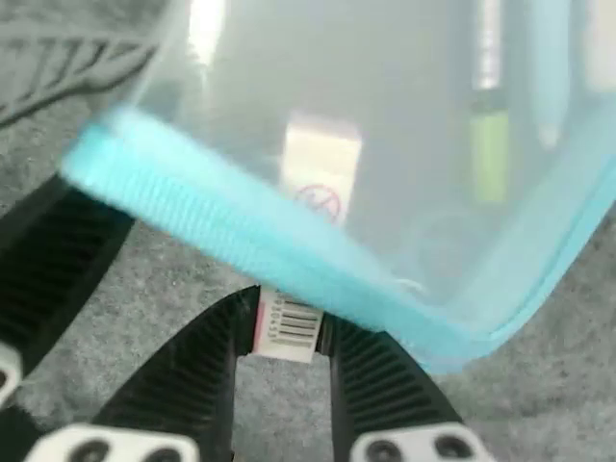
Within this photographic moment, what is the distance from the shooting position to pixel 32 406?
24.7cm

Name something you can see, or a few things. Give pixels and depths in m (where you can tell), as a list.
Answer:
- zipper band (242, 236)
- white barcoded tag (286, 328): 0.118 m
- pouch wall (385, 115): 0.170 m

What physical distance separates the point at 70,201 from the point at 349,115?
0.342ft

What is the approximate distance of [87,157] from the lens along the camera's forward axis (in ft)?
0.303

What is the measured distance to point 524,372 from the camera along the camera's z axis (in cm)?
22.9

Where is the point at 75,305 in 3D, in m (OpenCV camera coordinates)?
(-0.057, 0.018, 0.103)

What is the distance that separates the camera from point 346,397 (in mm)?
91

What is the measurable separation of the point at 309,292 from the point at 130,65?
0.067m

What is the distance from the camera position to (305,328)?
11.7 cm

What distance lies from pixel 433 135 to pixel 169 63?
10.3cm

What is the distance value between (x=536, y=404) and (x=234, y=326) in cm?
20.4

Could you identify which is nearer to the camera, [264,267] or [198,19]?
[264,267]

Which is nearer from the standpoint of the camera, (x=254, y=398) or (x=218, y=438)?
(x=218, y=438)

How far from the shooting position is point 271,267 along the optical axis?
104 millimetres

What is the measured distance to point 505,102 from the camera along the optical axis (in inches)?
6.87

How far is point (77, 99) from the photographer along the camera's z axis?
0.169 meters

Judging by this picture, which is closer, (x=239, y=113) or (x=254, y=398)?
(x=239, y=113)

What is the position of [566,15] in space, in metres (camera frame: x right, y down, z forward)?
(0.090, -0.078, 0.157)
